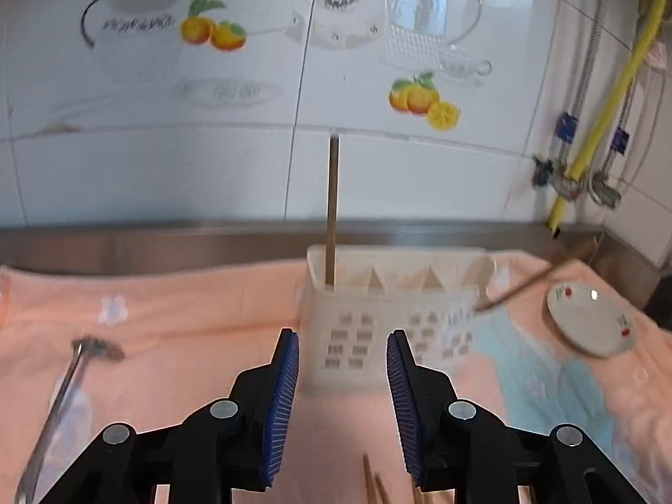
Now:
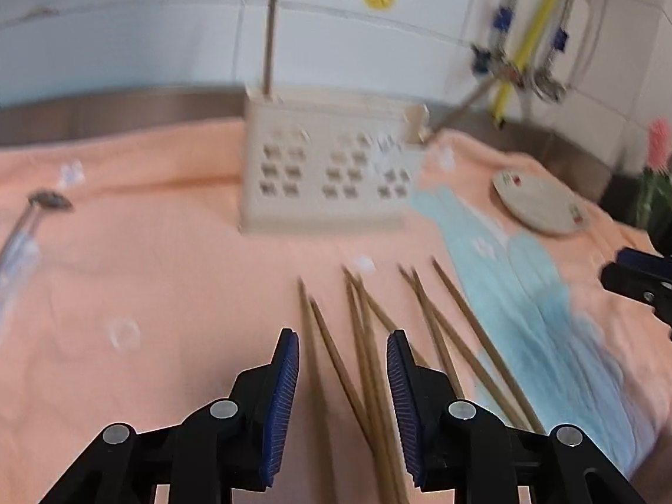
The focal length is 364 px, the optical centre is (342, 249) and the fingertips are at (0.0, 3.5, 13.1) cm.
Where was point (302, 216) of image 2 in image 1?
[365, 382]
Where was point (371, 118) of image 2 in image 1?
[442, 290]
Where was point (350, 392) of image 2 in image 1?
out of view
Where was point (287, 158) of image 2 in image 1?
[355, 339]
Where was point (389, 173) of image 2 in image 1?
[455, 338]
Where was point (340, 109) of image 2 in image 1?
[408, 280]
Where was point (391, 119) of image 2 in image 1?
[462, 290]
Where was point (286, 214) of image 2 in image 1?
[350, 381]
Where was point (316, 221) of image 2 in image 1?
[379, 385]
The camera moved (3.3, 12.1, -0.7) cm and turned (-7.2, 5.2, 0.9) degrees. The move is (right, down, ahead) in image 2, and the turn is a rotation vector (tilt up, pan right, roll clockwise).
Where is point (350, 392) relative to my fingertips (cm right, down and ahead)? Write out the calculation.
Match in image 1: out of view, so can't triangulate
Depth ≈ 24.3 cm
Right of the camera ≈ 0.5 cm
Down from the camera ≈ 10.2 cm
From the fingertips = (right, down, depth) - fingertips = (0.5, 10.2, 24.3) - (0.0, 3.5, 13.1) = (0.5, 6.7, 11.2) cm
Between the fingers? no
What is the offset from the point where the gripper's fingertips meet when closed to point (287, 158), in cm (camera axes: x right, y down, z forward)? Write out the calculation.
Match in image 1: (355, 339)
Lens distortion: small
Corrected for the turn = (355, 339) rotated by (7.2, -5.2, -0.9) degrees = (323, 292)
Parallax in y = 292 - 158 = 134 px
Pixels from centre = 292 - 249 = 43 px
Depth = (focal length · move down - pixels from centre · move ahead) / parallax = (364 · 12.1 - 43 · (-0.7)) / 134 = (4404.4 - (-30.1)) / 134 = 4434.5 / 134 = 33.1 cm
Right of the camera ≈ -5.1 cm
Down from the camera ≈ -8.5 cm
From the fingertips = (right, down, depth) - fingertips = (-5.1, -8.5, 33.1) - (0.0, 3.5, 13.1) = (-5.1, -12.0, 20.0) cm
Between the fingers? no
